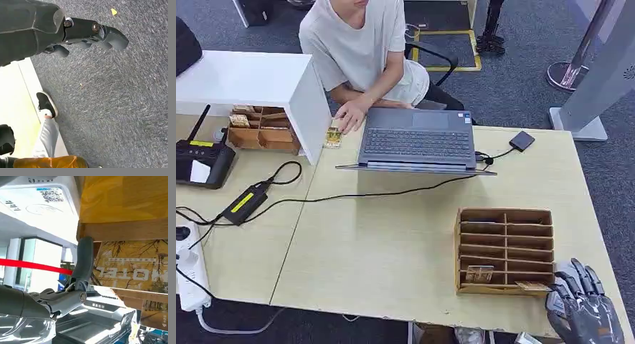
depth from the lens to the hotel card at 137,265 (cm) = 10.2
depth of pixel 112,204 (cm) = 12.3
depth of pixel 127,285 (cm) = 9.7
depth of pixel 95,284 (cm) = 10.7
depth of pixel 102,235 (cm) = 12.7
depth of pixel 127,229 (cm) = 11.6
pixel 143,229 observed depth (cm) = 11.1
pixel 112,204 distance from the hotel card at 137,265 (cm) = 5.4
